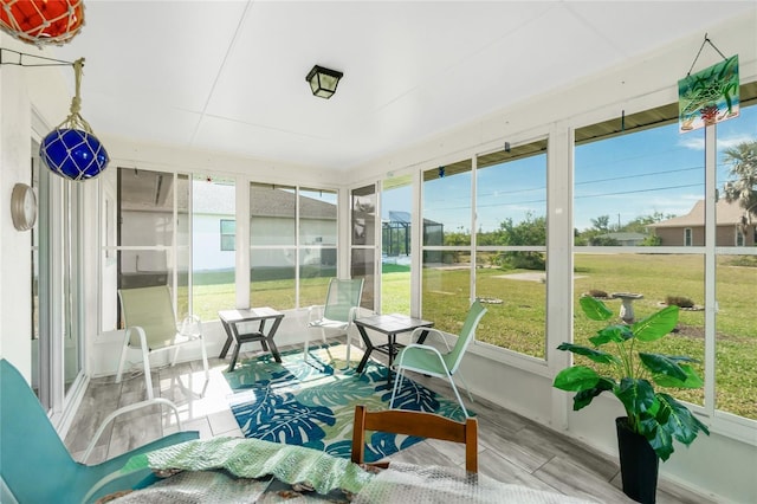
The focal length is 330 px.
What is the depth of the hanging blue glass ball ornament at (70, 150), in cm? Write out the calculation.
Edge pixels: (39, 154), (108, 154)
Actual size ~ 33.2 cm
Size in pixels = 108 - 39 = 69 px
Depth = focal length * actual size / size in pixels = 330 * 33.2 / 69 = 158.8 cm
